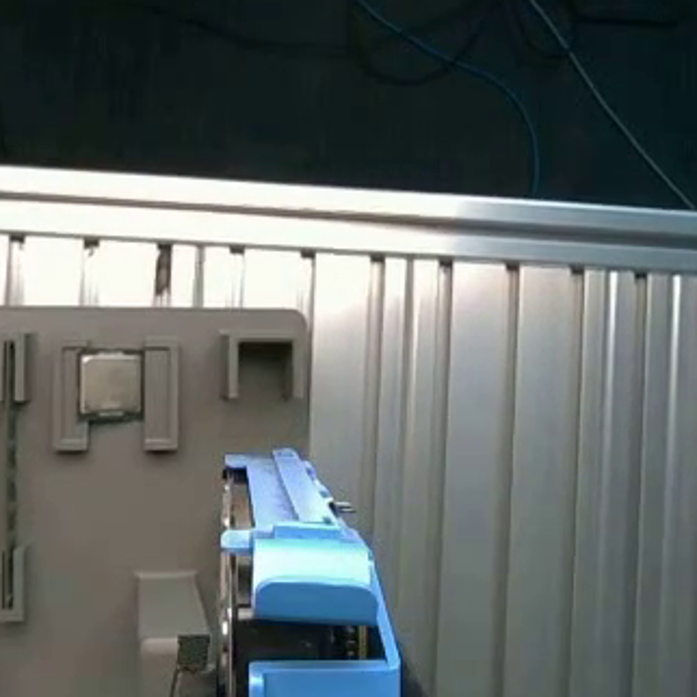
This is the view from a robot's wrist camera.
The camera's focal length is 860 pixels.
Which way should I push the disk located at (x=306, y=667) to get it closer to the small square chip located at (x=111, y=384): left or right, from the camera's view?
left
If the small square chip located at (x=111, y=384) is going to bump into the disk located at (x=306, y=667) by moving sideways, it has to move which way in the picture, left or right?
right
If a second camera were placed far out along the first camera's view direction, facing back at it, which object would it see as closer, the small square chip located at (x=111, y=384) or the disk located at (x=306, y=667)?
the small square chip
